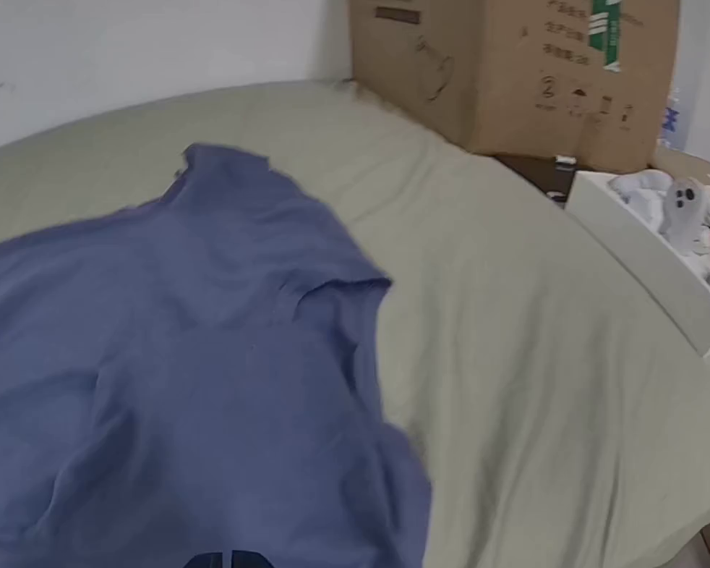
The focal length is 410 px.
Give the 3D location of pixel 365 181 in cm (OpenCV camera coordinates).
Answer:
(1.8, -13.3, 54.3)

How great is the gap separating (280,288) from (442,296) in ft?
0.477

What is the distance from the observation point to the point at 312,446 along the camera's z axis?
0.241 m

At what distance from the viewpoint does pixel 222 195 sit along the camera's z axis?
47.7cm

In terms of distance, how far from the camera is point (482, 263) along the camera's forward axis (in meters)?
0.429

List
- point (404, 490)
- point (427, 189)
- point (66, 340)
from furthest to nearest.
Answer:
point (427, 189) → point (66, 340) → point (404, 490)

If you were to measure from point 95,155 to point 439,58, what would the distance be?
2.142 feet

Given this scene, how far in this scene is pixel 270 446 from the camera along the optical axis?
0.236 meters

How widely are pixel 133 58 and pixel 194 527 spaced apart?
1119mm

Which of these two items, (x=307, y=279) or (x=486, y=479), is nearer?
(x=486, y=479)

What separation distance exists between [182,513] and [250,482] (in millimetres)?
45

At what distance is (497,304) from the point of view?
37.8 cm

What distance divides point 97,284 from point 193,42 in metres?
0.877

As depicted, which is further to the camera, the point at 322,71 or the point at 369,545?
the point at 322,71

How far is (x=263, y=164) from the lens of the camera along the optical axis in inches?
21.32

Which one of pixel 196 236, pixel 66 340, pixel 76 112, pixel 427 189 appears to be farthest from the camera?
pixel 76 112

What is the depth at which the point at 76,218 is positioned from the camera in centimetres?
45.3

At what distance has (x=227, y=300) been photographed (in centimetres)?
34.1

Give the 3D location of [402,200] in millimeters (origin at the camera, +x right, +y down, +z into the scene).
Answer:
(61, -103, 513)

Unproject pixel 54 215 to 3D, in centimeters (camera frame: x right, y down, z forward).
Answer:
(-39.7, -11.8, 46.1)

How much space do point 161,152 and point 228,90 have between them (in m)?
0.456

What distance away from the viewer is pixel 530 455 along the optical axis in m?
0.259

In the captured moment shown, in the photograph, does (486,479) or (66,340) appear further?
(66,340)
